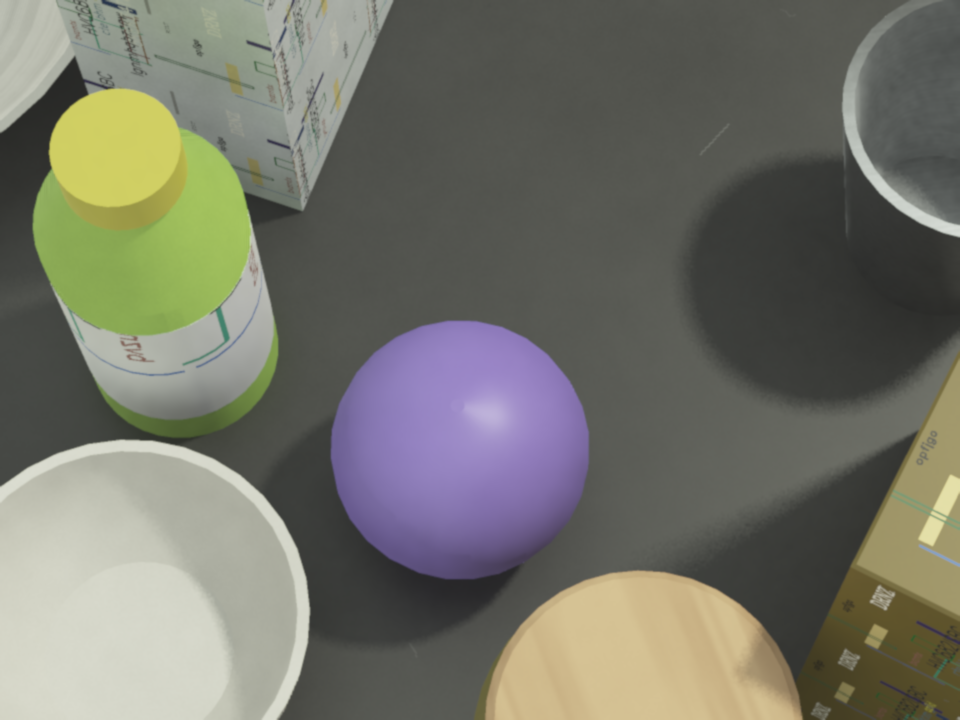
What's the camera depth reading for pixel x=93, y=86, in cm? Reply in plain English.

The depth at pixel x=93, y=86 is 65.5 centimeters.

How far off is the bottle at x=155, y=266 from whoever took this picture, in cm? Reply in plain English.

The bottle at x=155, y=266 is at a depth of 56.8 centimeters.

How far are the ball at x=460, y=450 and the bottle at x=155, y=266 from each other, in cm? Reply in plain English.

The actual distance between the ball at x=460, y=450 and the bottle at x=155, y=266 is close to 8.7 centimeters.

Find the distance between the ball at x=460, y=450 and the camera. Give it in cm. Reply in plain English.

The z-distance from the camera to the ball at x=460, y=450 is 58.9 centimeters.

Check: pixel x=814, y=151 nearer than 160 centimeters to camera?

Yep.

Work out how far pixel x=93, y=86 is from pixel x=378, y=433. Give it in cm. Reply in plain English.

The distance separating pixel x=93, y=86 and pixel x=378, y=433 is roughly 13.6 centimeters.

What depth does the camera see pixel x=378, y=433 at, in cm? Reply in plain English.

From the lens, pixel x=378, y=433 is about 59.6 centimeters away.

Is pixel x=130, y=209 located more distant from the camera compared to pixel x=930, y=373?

Nope.

